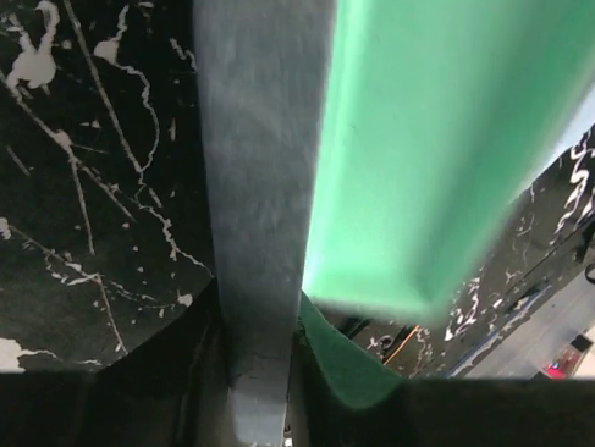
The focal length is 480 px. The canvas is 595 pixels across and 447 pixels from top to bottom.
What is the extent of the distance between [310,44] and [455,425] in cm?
5.0

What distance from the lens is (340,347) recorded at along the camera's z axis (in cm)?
9.2

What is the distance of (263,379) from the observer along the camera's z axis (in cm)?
12.0

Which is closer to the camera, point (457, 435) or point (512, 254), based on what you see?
point (457, 435)

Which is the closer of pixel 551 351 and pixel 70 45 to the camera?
pixel 70 45

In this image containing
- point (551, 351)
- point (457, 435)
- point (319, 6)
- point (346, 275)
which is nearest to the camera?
point (457, 435)

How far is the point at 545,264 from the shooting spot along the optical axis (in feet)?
1.613

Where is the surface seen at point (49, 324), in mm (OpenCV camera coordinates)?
(-85, 35, 157)

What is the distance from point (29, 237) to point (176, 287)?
6.3 centimetres

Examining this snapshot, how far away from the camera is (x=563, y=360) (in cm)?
97.1

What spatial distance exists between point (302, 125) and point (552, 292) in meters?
0.599

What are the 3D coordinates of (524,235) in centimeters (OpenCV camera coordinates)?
(18.4, 1.0, 40.2)

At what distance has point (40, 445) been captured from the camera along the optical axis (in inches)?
1.16

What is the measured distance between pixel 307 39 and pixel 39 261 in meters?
0.118

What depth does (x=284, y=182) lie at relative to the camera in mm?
79

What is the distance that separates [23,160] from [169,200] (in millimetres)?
48

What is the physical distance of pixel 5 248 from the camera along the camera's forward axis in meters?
0.132

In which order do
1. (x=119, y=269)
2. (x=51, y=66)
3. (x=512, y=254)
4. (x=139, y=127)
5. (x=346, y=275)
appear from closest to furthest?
(x=51, y=66)
(x=139, y=127)
(x=119, y=269)
(x=346, y=275)
(x=512, y=254)

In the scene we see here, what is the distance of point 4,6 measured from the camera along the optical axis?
100 millimetres

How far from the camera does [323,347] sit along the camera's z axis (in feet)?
0.301

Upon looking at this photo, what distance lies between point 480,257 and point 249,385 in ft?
0.949

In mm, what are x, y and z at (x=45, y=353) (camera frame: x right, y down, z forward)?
(-90, 47, 164)
